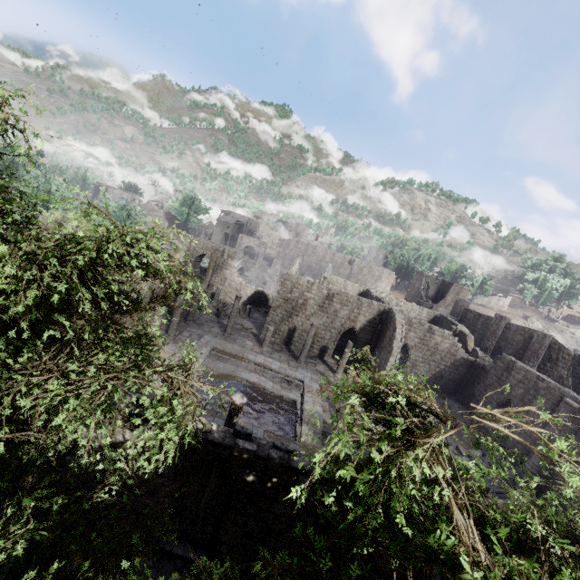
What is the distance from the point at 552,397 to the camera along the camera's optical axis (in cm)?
1928

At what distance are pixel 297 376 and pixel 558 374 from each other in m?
26.7

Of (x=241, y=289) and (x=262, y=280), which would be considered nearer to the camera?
(x=241, y=289)

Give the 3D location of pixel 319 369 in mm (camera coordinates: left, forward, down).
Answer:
(-2625, 25844, 7067)

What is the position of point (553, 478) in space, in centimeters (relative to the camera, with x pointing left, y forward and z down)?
(-1599, 1761, 1147)

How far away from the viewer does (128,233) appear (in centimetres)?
443

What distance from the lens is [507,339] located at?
32.7m

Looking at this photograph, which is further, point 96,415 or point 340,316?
point 340,316

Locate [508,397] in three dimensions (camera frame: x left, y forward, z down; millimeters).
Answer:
(-16992, 22516, 8338)

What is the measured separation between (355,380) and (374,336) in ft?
76.1

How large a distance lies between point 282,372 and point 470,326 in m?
27.0

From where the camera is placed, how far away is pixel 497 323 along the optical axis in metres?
33.5

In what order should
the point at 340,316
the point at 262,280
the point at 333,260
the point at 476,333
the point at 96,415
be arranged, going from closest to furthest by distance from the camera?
the point at 96,415
the point at 340,316
the point at 476,333
the point at 262,280
the point at 333,260

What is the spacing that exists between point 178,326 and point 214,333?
3.07 m

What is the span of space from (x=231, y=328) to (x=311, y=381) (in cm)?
826

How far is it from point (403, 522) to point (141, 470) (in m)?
7.30

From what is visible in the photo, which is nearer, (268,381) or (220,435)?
(220,435)

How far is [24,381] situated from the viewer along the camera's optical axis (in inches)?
189

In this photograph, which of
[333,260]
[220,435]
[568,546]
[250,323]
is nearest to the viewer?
[568,546]

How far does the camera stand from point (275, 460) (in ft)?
26.6

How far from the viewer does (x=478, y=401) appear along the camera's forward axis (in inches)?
1002

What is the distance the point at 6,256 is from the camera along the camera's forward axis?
163 inches

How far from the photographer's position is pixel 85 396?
14.7 ft
